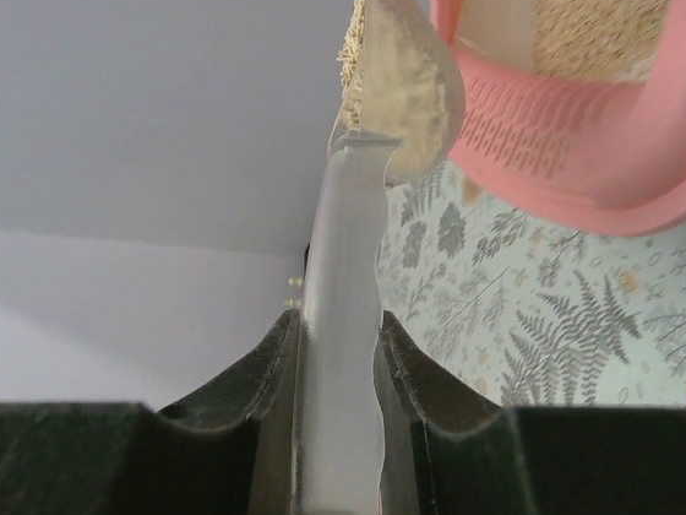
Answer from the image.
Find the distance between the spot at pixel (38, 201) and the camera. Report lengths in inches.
33.4
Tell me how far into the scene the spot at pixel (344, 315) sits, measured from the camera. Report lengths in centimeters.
13.8
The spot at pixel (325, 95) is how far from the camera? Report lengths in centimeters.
67.2
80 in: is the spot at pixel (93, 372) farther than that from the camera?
no
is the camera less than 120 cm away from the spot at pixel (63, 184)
yes
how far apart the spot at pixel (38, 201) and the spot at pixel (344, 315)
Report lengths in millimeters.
901
